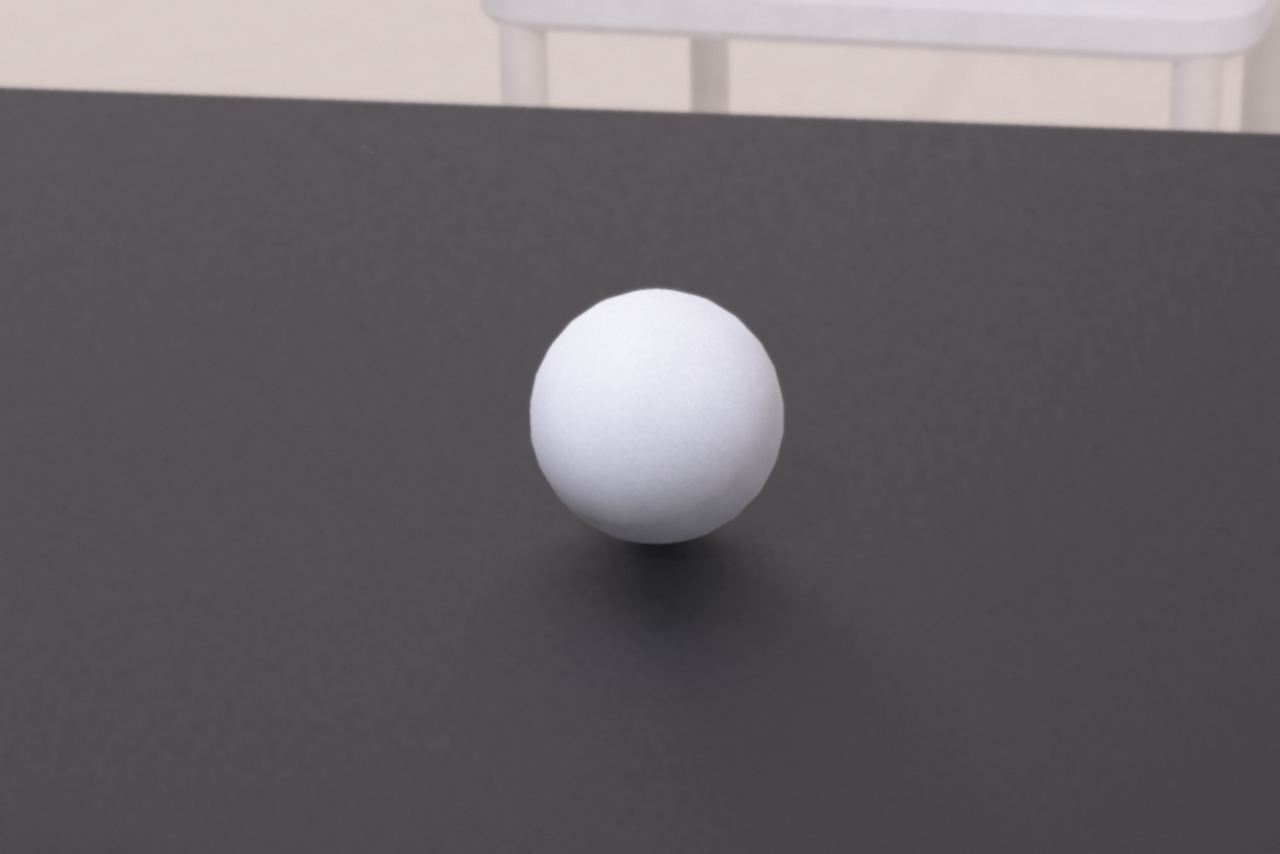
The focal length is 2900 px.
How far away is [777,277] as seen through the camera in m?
0.626

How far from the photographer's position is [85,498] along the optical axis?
51.7 centimetres

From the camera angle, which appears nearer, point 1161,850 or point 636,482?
point 1161,850

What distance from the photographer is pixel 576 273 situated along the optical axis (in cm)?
63.2

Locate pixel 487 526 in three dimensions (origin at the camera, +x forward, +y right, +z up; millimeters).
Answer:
(501, -26, -17)

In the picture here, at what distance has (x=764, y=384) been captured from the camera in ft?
1.568

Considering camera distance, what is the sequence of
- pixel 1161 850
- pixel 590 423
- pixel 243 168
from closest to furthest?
pixel 1161 850
pixel 590 423
pixel 243 168

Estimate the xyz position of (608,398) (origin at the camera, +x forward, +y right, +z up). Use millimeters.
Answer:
(469, -5, 5)

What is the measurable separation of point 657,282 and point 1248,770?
242 millimetres

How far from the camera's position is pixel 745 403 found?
1.551 ft

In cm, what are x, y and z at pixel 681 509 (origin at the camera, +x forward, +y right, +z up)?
(47.4, 0.7, -1.4)

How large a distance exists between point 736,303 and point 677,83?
265.4cm

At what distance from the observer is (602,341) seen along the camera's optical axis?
18.64 inches

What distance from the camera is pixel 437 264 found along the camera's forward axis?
640 millimetres

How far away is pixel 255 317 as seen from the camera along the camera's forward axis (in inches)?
23.99

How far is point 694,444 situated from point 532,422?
0.031 m

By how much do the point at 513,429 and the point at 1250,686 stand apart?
16.3 cm

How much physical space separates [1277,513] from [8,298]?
0.280 m

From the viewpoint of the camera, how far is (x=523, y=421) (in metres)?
0.548

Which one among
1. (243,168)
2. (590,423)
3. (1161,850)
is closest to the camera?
(1161,850)

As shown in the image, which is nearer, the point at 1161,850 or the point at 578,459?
the point at 1161,850

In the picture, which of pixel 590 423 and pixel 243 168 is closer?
pixel 590 423

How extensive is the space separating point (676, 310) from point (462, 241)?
0.613 feet
